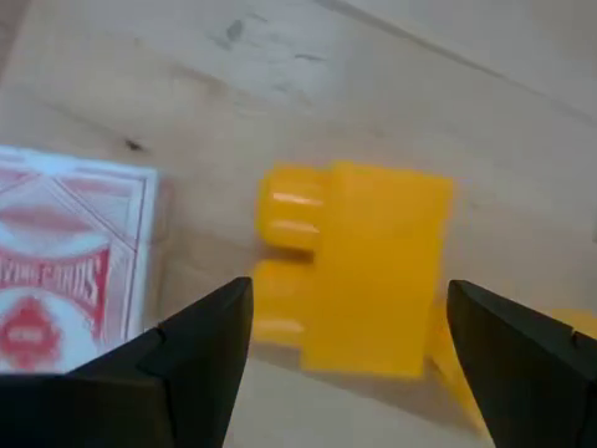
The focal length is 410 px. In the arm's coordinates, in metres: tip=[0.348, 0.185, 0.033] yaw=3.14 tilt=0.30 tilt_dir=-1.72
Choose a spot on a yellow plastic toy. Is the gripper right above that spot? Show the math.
Yellow plastic toy: at (356, 213)
Going straight down, the gripper lands at: (345, 283)
Gap right in the picture: about 0.003 m
Gap up in the picture: about 0.021 m
Picture right, in the arm's axes = (cos(yaw), sin(yaw)) = (cos(3.14), sin(3.14)) = (-1.000, 0.002)
Picture up, in the arm's axes = (-sin(yaw), cos(yaw)) = (-0.002, -1.000)
Move = gap right * picture right + gap up * picture up = 0.003 * (-1.000, 0.002) + 0.021 * (-0.002, -1.000) = (-0.003, -0.021) m
Target = tip + move = (0.348, 0.185) + (-0.003, -0.021) = (0.345, 0.164) m
Distance to move = sqrt((-0.003)^2 + (-0.021)^2) = 0.021 m
Lined up (within 0.02 m)? 0.021 >= 0.02, so no
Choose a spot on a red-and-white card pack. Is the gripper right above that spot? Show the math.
Red-and-white card pack: at (41, 218)
Going straight down, the gripper lands at: (345, 283)
Gap right in the picture: about -0.093 m
Gap up in the picture: about 0.020 m
Picture right, in the arm's axes = (cos(yaw), sin(yaw)) = (cos(3.14), sin(3.14)) = (-1.000, 0.002)
Picture up, in the arm's axes = (-sin(yaw), cos(yaw)) = (-0.002, -1.000)
Move = gap right * picture right + gap up * picture up = -0.093 * (-1.000, 0.002) + 0.020 * (-0.002, -1.000) = (0.093, -0.020) m
Target = tip + move = (0.348, 0.185) + (0.093, -0.020) = (0.441, 0.165) m
Distance to move = sqrt(0.093^2 + (-0.020)^2) = 0.095 m
Lined up (within 0.02 m)? 0.095 >= 0.02, so no
